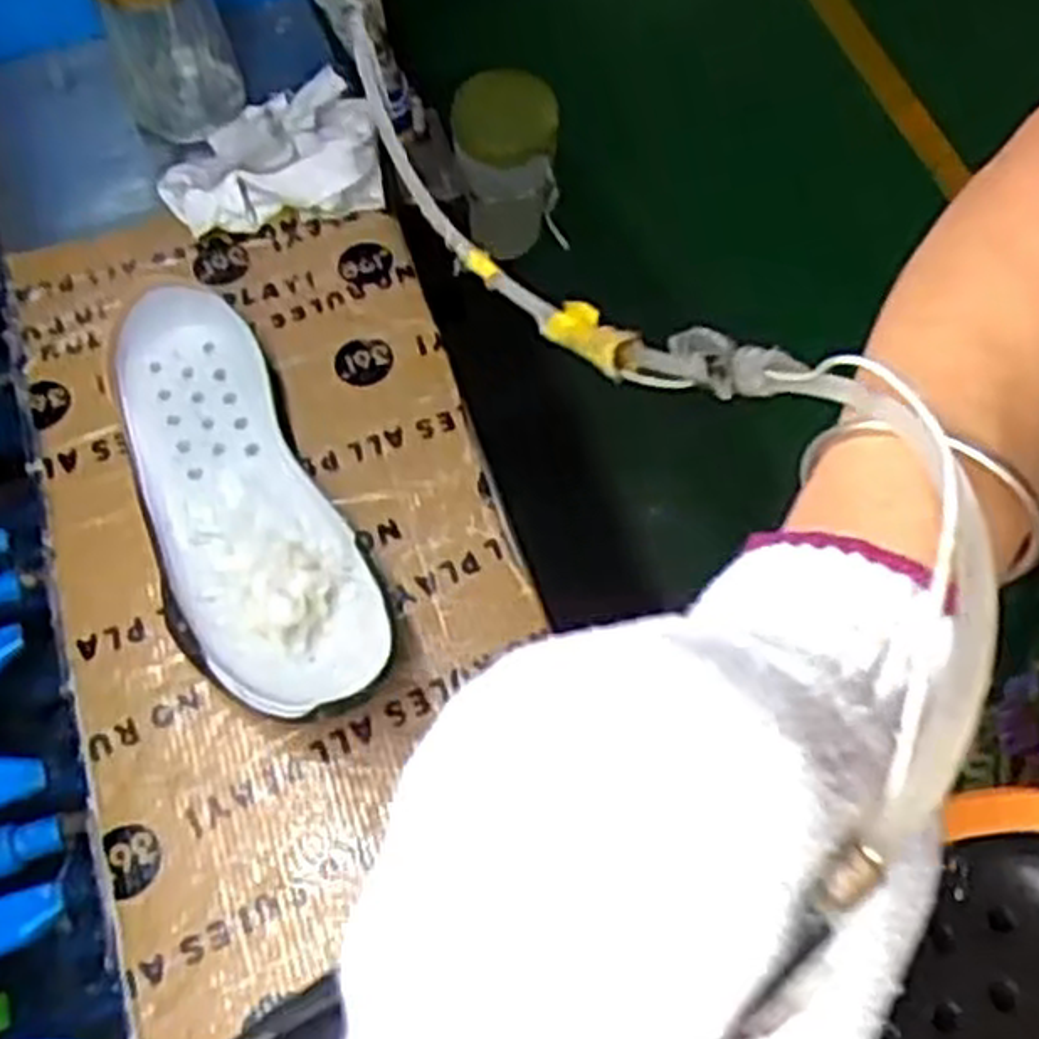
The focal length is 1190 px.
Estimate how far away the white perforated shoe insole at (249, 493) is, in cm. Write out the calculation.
Edge pixels: (136, 301), (337, 705)
True span ≈ 23.8 cm
Span in pixels = √((337 − 136)² + (705 − 301)²) = 451 px
Depth = focal length × true span ÷ span in pixels = 1190 × 23.8 ÷ 451 = 62.8 cm
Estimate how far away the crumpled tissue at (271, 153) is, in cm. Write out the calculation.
Edge pixels: (157, 184), (377, 141)
True span ≈ 14.3 cm
Span in pixels = √((377 − 157)² + (184 − 141)²) = 224 px
Depth = focal length × true span ÷ span in pixels = 1190 × 14.3 ÷ 224 = 76.0 cm
